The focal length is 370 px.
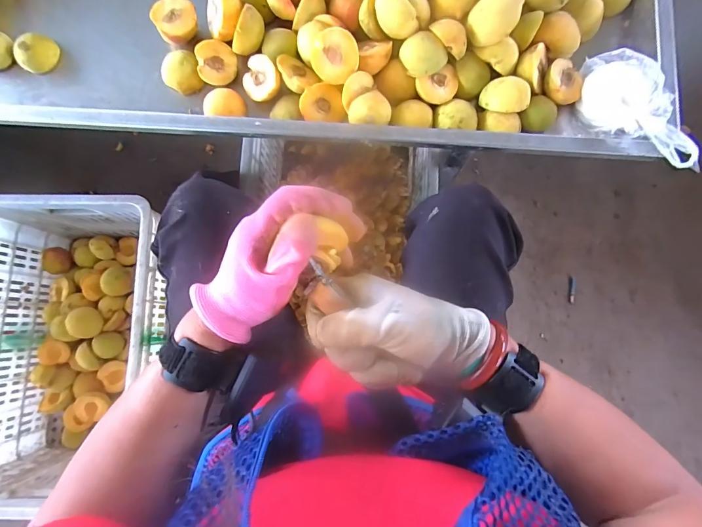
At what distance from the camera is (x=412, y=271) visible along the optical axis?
0.469 meters

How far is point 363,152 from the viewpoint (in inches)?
38.08

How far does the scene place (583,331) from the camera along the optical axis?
91.6 centimetres

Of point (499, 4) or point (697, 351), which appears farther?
point (697, 351)

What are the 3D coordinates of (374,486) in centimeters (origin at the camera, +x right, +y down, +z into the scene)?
(1.6, 14.8, 24.7)

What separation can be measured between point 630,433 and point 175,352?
0.348 metres

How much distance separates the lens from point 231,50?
0.542 m

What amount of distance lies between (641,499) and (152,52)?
77.7 centimetres

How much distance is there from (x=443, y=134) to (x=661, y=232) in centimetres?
77.9

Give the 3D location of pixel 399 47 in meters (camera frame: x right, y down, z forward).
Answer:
(0.069, -0.306, 0.525)

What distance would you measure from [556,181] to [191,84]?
2.866 ft

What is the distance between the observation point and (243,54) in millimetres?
538

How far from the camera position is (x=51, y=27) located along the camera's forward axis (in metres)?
0.595

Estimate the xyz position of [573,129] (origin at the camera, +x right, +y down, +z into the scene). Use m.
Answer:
(0.331, -0.199, 0.551)

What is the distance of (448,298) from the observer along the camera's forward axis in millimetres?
456

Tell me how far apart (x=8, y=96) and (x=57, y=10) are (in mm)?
162

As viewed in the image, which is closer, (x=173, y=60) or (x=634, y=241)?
(x=173, y=60)

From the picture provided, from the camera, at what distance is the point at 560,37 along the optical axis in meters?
0.527

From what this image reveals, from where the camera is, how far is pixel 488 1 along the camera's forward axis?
47.5cm

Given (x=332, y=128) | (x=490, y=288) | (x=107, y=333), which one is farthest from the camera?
(x=107, y=333)

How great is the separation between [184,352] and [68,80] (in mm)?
559

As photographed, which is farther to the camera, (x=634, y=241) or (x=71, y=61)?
(x=634, y=241)

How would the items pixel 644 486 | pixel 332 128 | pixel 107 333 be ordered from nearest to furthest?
pixel 644 486
pixel 332 128
pixel 107 333
